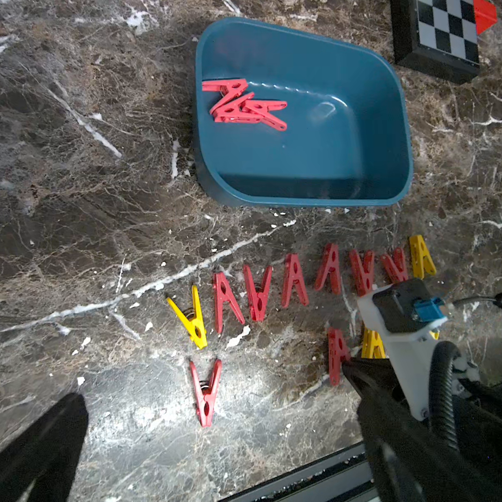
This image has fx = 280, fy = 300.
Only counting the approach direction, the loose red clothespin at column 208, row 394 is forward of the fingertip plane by 11.5 centimetres.
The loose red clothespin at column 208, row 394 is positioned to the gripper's left.
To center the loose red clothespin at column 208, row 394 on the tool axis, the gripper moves 1.1 centimetres to the left and 15.1 centimetres down.
